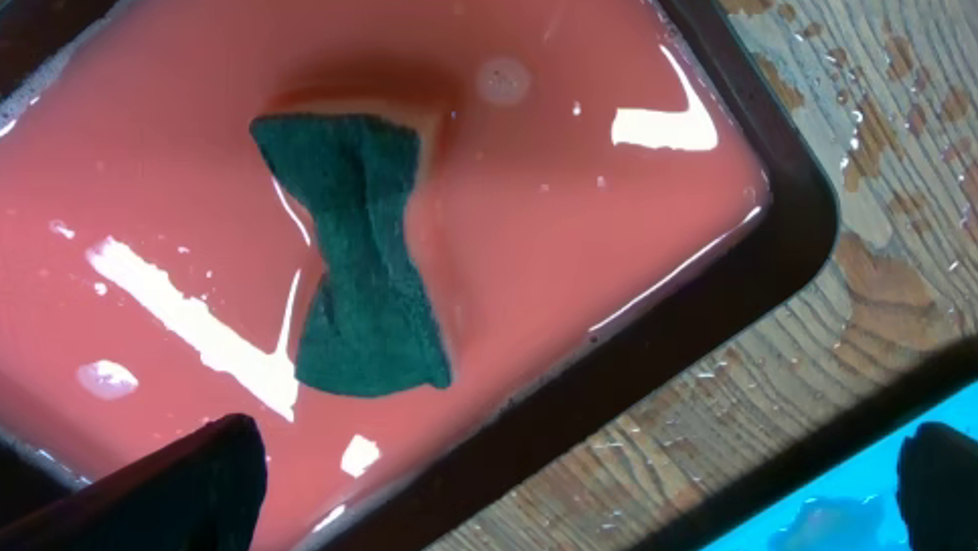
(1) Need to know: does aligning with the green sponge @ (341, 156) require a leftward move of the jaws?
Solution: Yep.
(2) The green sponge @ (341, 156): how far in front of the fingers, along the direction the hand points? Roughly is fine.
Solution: Looks like 10cm.
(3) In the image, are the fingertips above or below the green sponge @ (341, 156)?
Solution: The fingertips appear below the green sponge @ (341, 156) in the image.
